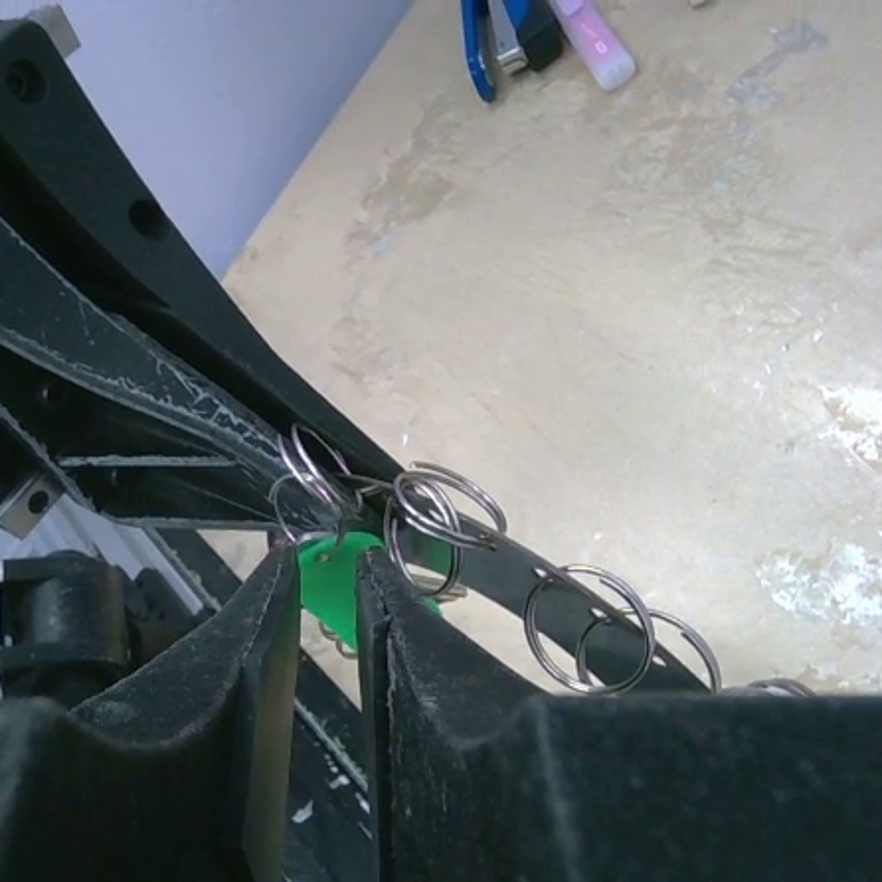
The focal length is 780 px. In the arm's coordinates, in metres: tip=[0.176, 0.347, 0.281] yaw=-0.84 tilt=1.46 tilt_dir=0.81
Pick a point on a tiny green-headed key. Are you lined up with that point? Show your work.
Tiny green-headed key: pixel (337, 570)
Spot straight below the gripper: (696, 773)
Offset right in the image ≈ -0.004 m
Offset up in the image ≈ 0.003 m
Image right, in the arm's axes = (cos(yaw), sin(yaw)) = (cos(-0.84), sin(-0.84)) = (0.667, -0.745)
Image up, in the arm's axes = (-sin(yaw), cos(yaw)) = (0.745, 0.667)
Move = offset right × image right + offset up × image up = -0.004 × (0.667, -0.745) + 0.003 × (0.745, 0.667) = (0.000, 0.005) m
Goal = tip + move = (0.176, 0.347) + (0.000, 0.005) = (0.176, 0.352) m
Distance to move = √(0.000² + 0.005²) = 0.005 m
Lined up (within 0.02 m)? 0.005 < 0.02, so yes
